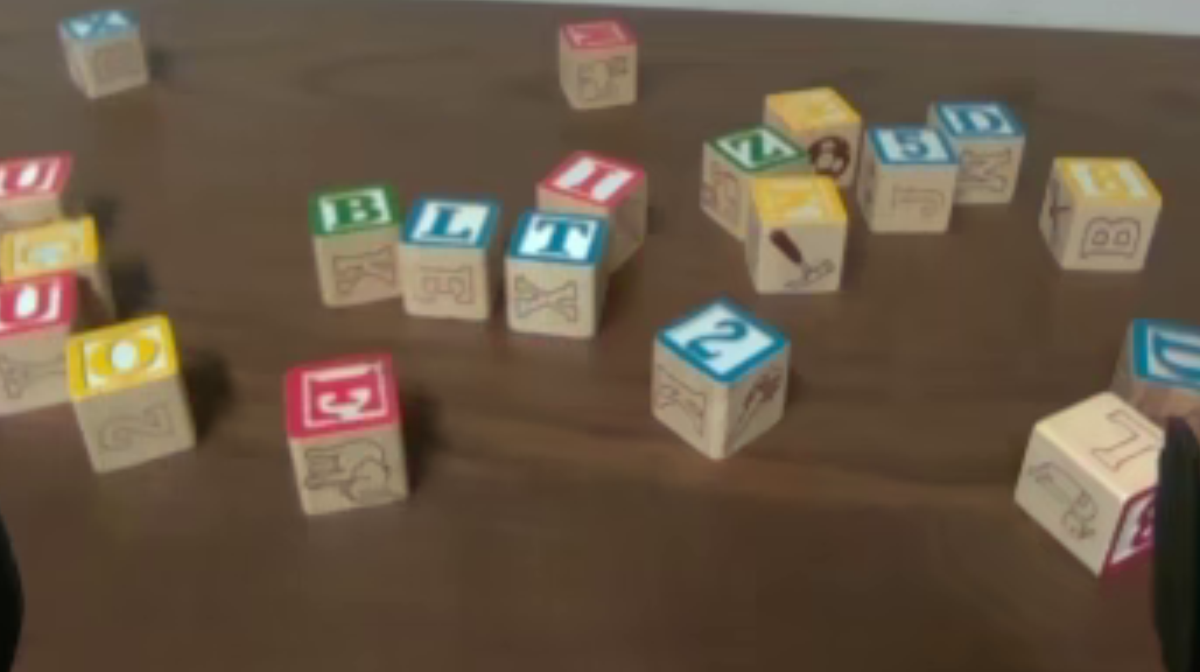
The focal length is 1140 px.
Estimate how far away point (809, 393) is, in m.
0.358
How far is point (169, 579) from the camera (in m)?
0.299
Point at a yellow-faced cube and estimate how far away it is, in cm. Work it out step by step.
Location: (1096, 211)
Edge pixels: (1100, 159), (1100, 267)
Span in pixels = 267 - 159 = 108 px
True span ≈ 3.9 cm
Depth = focal length · true span / span in pixels = 1140 · 3.9 / 108 = 41.2 cm
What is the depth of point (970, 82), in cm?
54.5
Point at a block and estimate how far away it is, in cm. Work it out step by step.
Location: (344, 397)
Edge pixels: (335, 363), (356, 505)
Span in pixels = √((356 - 335)² + (505 - 363)²) = 144 px
True span ≈ 4.0 cm
Depth = focal length · true span / span in pixels = 1140 · 4.0 / 144 = 31.7 cm
